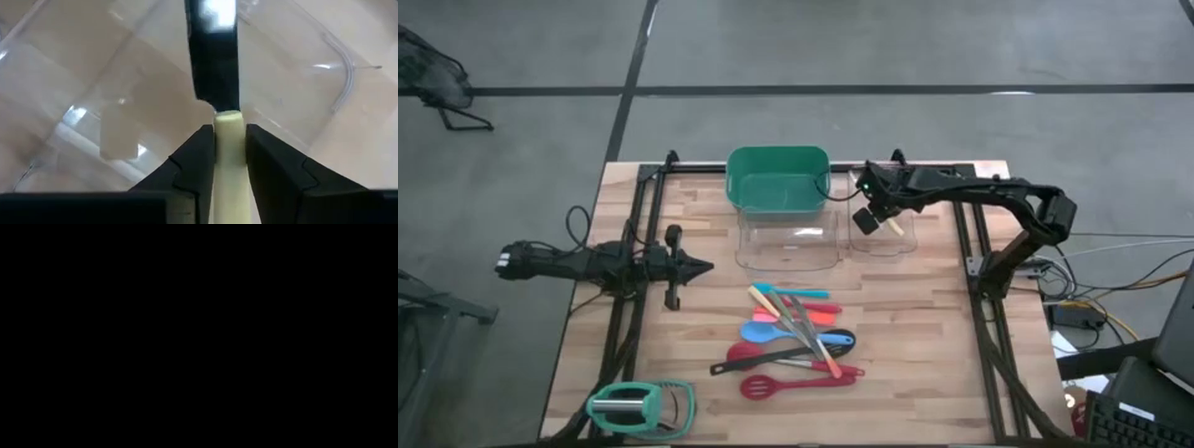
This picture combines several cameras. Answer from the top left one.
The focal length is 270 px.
[request] What's the move from fingertips to the black-bladed spatula at (213, 45), per gripper axis? Roughly is fine.
[reply] Left by 10 mm; up by 36 mm; forward by 12 mm
